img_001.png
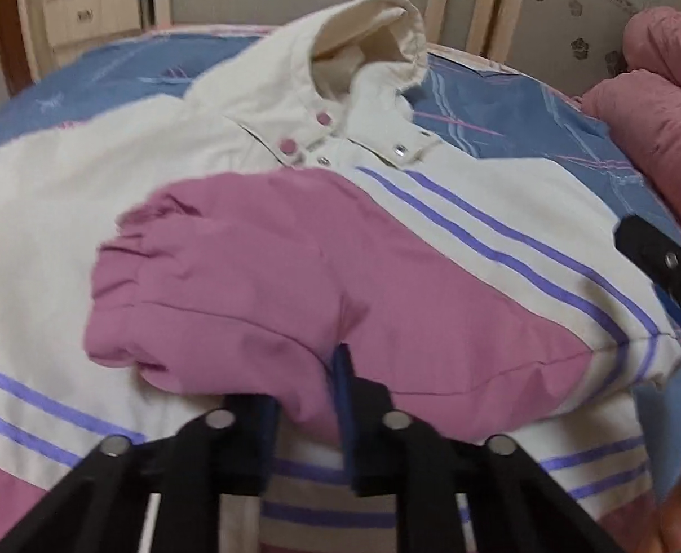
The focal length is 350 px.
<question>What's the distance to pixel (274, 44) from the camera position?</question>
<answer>28.4 cm</answer>
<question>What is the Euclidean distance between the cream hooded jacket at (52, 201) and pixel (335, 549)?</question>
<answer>28.5 cm</answer>
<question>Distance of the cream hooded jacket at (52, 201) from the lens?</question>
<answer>18.8 cm</answer>
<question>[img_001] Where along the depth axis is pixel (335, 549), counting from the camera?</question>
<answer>11.2 cm</answer>
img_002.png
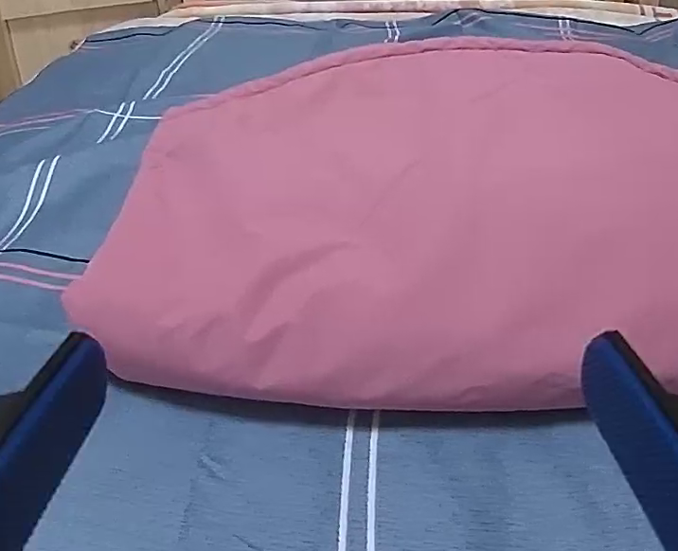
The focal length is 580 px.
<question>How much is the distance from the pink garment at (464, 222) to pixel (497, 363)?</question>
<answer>8.5 cm</answer>
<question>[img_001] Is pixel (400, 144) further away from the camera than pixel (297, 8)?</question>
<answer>no</answer>
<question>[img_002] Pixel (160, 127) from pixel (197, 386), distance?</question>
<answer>25.1 cm</answer>
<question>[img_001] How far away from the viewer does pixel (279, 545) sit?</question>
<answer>11.1 cm</answer>
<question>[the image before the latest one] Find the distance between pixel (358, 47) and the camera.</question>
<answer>41.8 cm</answer>
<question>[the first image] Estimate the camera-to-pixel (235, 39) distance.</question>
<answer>59.4 cm</answer>
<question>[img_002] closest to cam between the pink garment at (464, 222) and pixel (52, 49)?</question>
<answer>the pink garment at (464, 222)</answer>
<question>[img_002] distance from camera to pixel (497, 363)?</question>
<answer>28.4 cm</answer>
